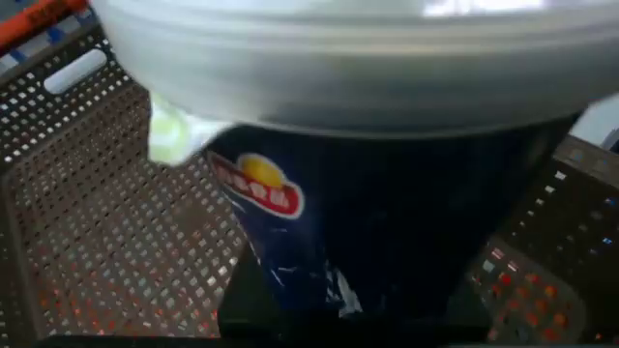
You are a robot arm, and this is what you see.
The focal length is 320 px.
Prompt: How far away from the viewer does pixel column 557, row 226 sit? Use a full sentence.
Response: The estimated depth of pixel column 557, row 226 from the camera is 17.9 centimetres.

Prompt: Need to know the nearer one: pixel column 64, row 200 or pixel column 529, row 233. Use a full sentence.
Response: Between pixel column 64, row 200 and pixel column 529, row 233, the one closer to the camera is pixel column 529, row 233.

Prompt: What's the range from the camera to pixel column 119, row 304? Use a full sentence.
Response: The photo places pixel column 119, row 304 at a depth of 25.6 centimetres.

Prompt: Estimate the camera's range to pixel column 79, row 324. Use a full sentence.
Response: The camera's distance to pixel column 79, row 324 comes out to 25.4 centimetres.

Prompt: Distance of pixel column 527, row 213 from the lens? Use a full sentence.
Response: From where the picture was taken, pixel column 527, row 213 is about 18.9 centimetres away.

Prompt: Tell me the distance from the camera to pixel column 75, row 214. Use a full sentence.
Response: The distance between the lens and pixel column 75, row 214 is 30.7 centimetres.

